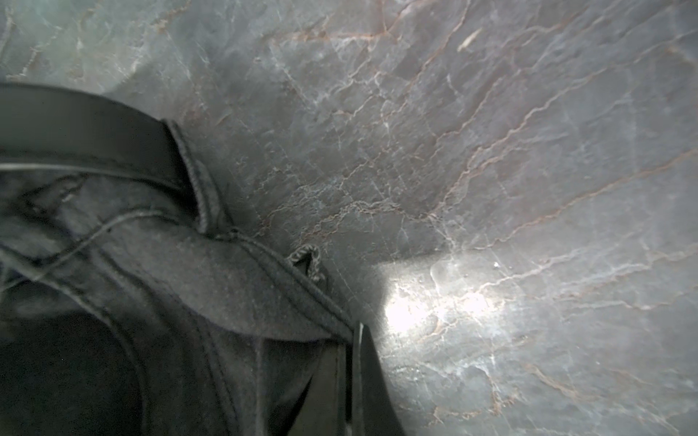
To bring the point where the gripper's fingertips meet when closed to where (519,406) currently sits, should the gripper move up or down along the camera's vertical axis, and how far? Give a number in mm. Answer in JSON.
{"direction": "down", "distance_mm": 37}

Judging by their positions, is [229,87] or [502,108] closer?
[502,108]

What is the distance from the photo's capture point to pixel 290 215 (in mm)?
126

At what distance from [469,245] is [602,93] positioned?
6.7 cm

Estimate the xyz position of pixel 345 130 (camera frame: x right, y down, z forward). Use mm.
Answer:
(0, -35, 110)

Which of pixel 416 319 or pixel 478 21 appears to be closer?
pixel 478 21

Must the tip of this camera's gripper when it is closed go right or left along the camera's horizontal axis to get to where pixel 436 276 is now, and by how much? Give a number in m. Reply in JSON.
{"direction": "right", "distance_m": 0.042}

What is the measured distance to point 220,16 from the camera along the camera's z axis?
0.11 m

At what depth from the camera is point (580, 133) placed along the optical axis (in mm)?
89

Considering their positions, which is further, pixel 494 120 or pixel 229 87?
pixel 229 87

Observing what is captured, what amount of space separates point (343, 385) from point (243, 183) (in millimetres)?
100

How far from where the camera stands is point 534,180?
3.78 inches

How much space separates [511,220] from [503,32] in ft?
0.22

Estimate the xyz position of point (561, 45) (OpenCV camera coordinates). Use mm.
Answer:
(76, -55, 85)

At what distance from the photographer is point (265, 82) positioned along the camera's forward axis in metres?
0.11

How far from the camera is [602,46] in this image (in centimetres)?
8.2

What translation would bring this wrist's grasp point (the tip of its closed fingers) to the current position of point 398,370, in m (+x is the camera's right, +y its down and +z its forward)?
(0.029, 0.028, 0.036)

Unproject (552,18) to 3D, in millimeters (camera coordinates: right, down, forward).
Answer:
(72, -63, 84)

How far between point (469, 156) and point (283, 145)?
8.4 cm

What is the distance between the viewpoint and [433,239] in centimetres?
11.1

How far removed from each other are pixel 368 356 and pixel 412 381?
6.9 cm

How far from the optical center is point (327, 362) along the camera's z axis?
0.08 metres

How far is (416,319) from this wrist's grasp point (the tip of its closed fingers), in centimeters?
4.4

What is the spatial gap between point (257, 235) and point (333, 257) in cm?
4.4

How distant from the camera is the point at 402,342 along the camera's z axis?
0.415 ft
